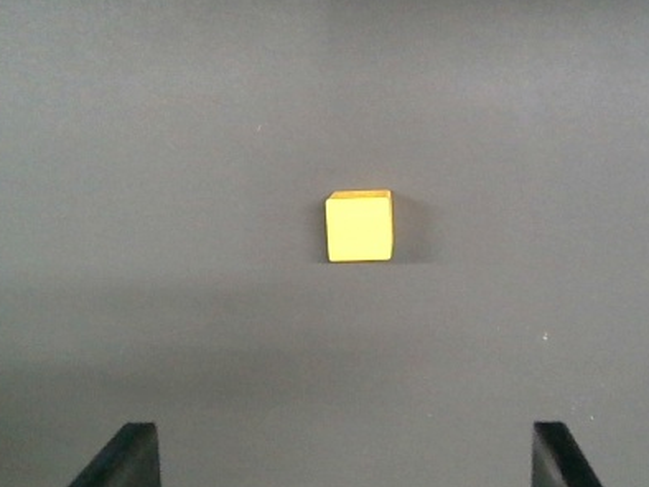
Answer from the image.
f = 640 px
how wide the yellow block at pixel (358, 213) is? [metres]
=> 0.052m
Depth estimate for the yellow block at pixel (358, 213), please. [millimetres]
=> 502mm
